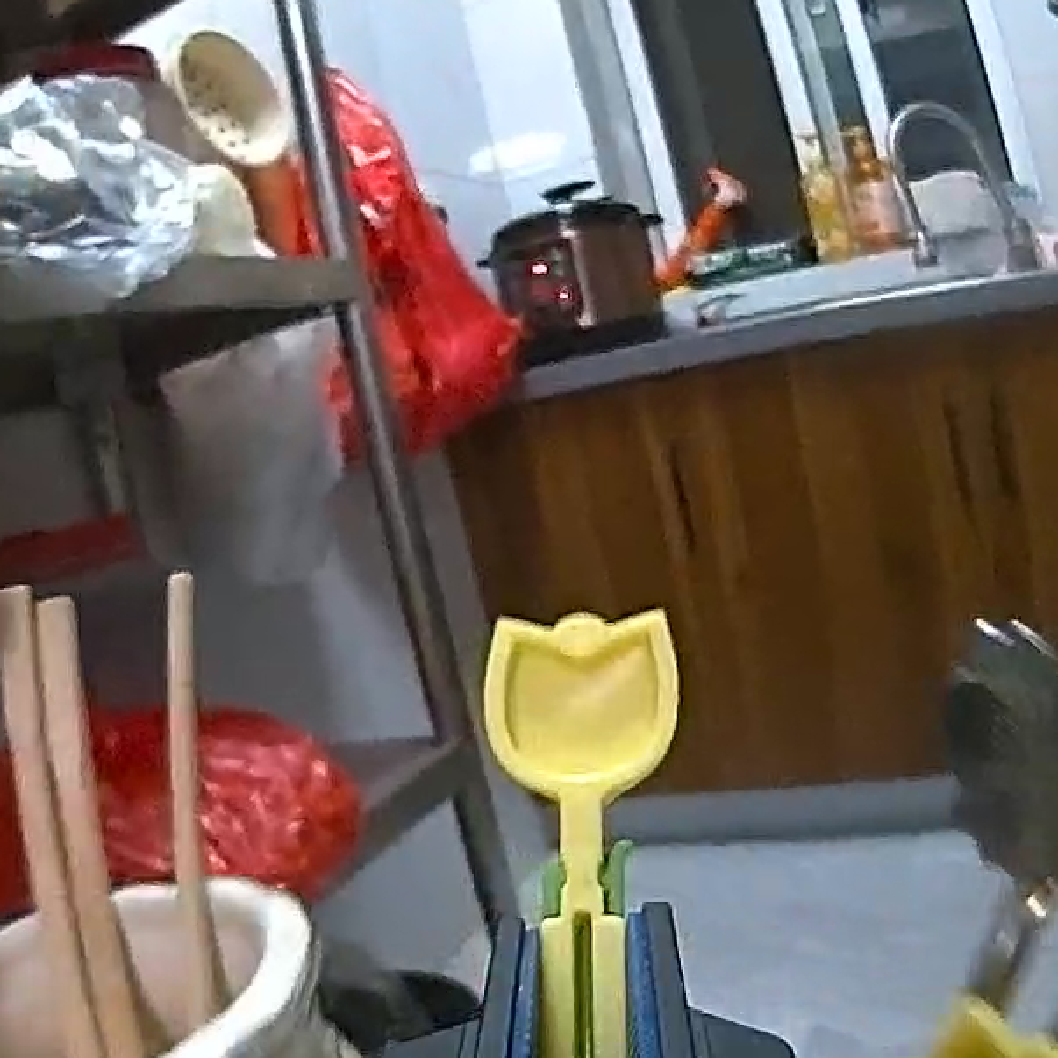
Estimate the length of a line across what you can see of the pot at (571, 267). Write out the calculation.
Real span: about 26.9 cm
Edge pixels: (488, 257), (655, 257)
Apparent span = 655 - 488 = 167 px
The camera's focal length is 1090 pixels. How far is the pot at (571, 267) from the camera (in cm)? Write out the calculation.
Depth = focal length * real span / apparent span = 1090 * 26.9 / 167 = 175.6 cm
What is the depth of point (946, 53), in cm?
177.3
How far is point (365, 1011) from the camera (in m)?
1.046
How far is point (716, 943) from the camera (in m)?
1.421
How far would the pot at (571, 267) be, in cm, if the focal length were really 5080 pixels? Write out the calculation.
Depth = focal length * real span / apparent span = 5080 * 26.9 / 167 = 818.3 cm
